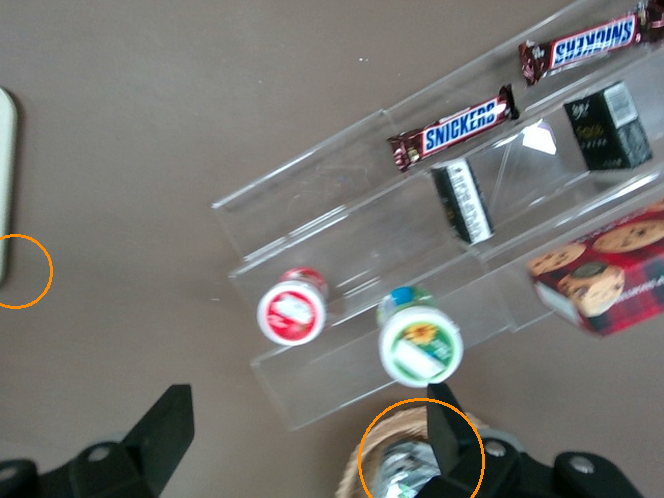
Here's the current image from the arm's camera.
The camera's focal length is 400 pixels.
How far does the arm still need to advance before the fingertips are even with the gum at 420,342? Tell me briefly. 0.119 m along the approach axis.
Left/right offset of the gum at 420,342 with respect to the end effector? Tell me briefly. Looks like 0.066 m right.
